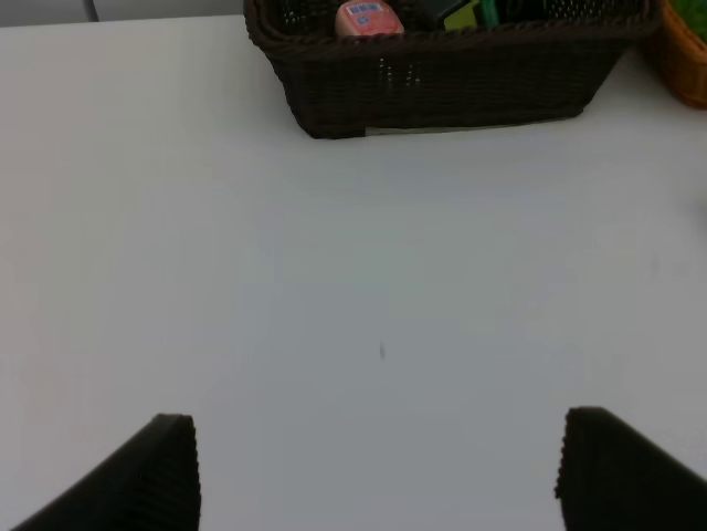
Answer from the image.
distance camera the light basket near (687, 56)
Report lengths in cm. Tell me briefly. 54.4 centimetres, roughly.
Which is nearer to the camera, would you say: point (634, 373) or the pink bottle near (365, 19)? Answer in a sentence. The closer one is point (634, 373).
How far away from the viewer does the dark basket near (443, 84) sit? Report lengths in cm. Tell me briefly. 50.8 centimetres or so.
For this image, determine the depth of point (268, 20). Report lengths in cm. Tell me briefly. Roughly 50.0 centimetres from the viewpoint.
